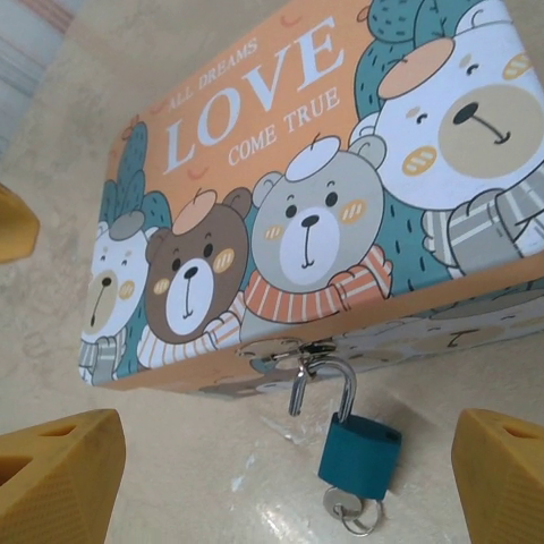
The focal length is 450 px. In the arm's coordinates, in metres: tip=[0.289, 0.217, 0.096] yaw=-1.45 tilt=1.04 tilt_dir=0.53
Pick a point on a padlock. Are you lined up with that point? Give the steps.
Padlock: at (359, 453)
Where the gripper would land if lowered vertically: (426, 451)
Gap right in the image ≈ -0.015 m
Gap up in the image ≈ -0.001 m
Image right, in the arm's axes = (cos(yaw), sin(yaw)) = (cos(-1.45), sin(-1.45)) = (0.121, -0.993)
Image up, in the arm's axes = (-sin(yaw), cos(yaw)) = (0.993, 0.121)
Move = gap right · image right + gap up · image up = -0.015 · (0.121, -0.993) + (-0.001) · (0.993, 0.121) = (-0.003, 0.015) m
New position = tip + move = (0.289, 0.217) + (-0.003, 0.015) = (0.286, 0.232) m
Length of the move = √((-0.003)² + 0.015²) = 0.015 m
Lined up (within 0.02 m)? 0.015 < 0.02, so yes
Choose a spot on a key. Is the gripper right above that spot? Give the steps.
Key: at (347, 512)
Where the gripper would land if lowered vertically: (426, 451)
Gap right in the image ≈ -0.033 m
Gap up in the image ≈ -0.020 m
Image right, in the arm's axes = (cos(yaw), sin(yaw)) = (cos(-1.45), sin(-1.45)) = (0.121, -0.993)
Image up, in the arm's axes = (-sin(yaw), cos(yaw)) = (0.993, 0.121)
Move = gap right · image right + gap up · image up = -0.033 · (0.121, -0.993) + (-0.020) · (0.993, 0.121) = (-0.024, 0.030) m
New position = tip + move = (0.289, 0.217) + (-0.024, 0.030) = (0.265, 0.247) m
Length of the move = √((-0.024)² + 0.030²) = 0.038 m
Lined up (within 0.02 m)? 0.038 ≥ 0.02, so no
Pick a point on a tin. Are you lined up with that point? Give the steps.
Tin: at (299, 193)
Where the gripper would land if lowered vertically: (426, 451)
Gap right in the image ≈ -0.002 m
Gap up in the image ≈ 0.067 m
Image right, in the arm's axes = (cos(yaw), sin(yaw)) = (cos(-1.45), sin(-1.45)) = (0.121, -0.993)
Image up, in the arm's axes = (-sin(yaw), cos(yaw)) = (0.993, 0.121)
Move = gap right · image right + gap up · image up = -0.002 · (0.121, -0.993) + 0.067 · (0.993, 0.121) = (0.066, 0.010) m
New position = tip + move = (0.289, 0.217) + (0.066, 0.010) = (0.355, 0.227) m
Length of the move = √(0.066² + 0.010²) = 0.067 m
Lined up (within 0.02 m)? 0.067 ≥ 0.02, so no
